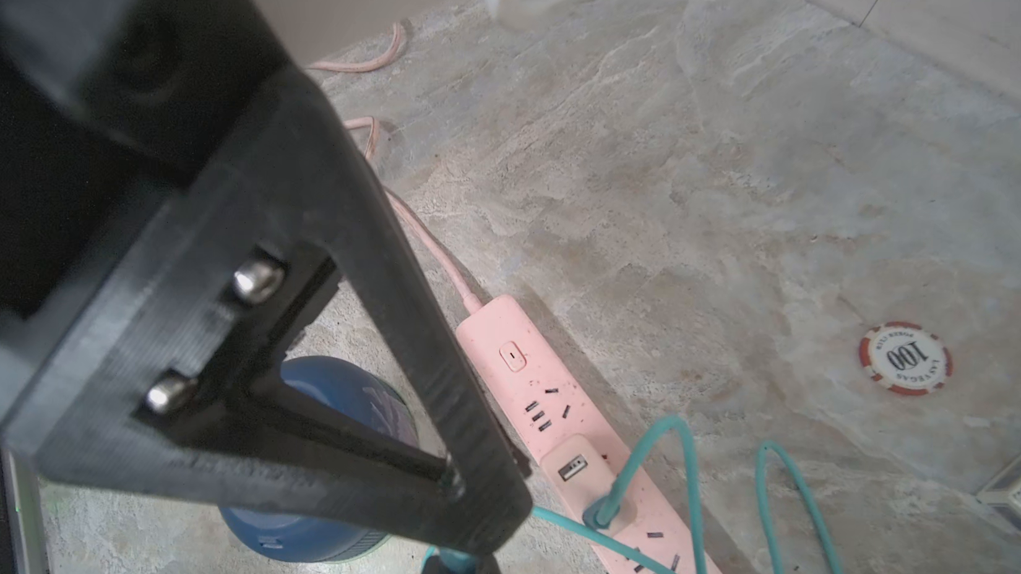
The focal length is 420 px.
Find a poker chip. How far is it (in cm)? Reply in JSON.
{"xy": [906, 361], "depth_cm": 23.4}
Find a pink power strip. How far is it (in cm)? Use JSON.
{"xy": [555, 417], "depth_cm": 23.9}
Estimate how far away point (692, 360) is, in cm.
26.2
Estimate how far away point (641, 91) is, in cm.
34.0
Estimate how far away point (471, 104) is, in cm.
37.5
